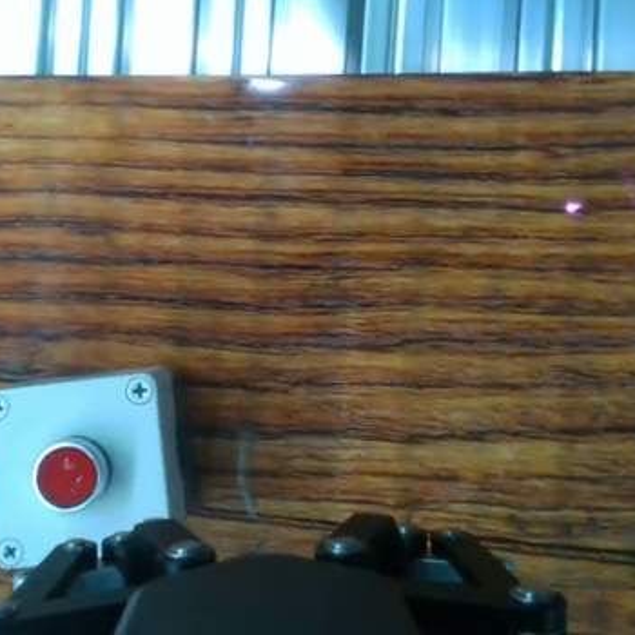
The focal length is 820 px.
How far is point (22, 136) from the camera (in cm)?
41.2
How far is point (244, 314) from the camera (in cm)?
40.6
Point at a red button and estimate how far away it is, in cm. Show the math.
Location: (66, 472)
Endpoints: (45, 455), (87, 497)
Span in pixels = √((87 − 45)² + (497 − 455)²) = 59 px
True span ≈ 2.3 cm
Depth = focal length × true span ÷ span in pixels = 820 × 2.3 ÷ 59 = 32.0 cm
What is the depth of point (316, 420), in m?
0.404
